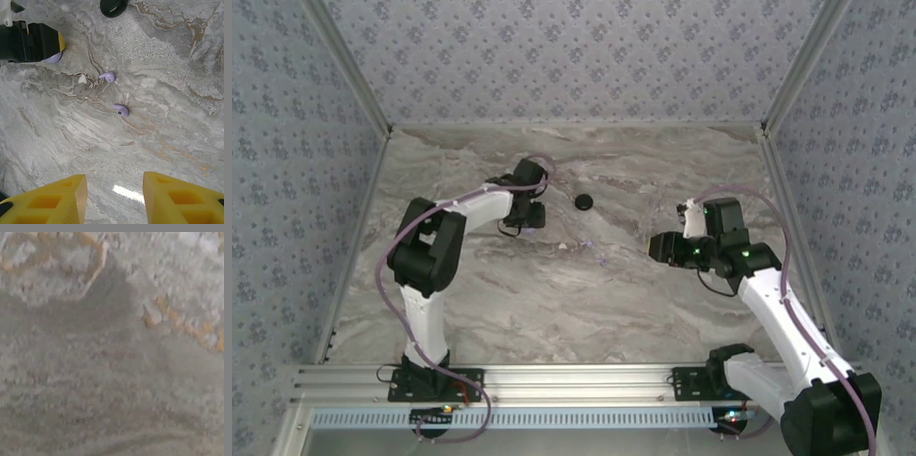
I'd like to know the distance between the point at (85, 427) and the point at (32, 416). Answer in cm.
About 1.2 cm, straight-line.
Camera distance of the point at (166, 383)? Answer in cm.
It's 9.5 cm away.
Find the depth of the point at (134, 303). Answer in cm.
9.3 cm.
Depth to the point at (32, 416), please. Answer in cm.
Its depth is about 9.2 cm.
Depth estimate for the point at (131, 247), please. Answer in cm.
It's about 9.2 cm away.
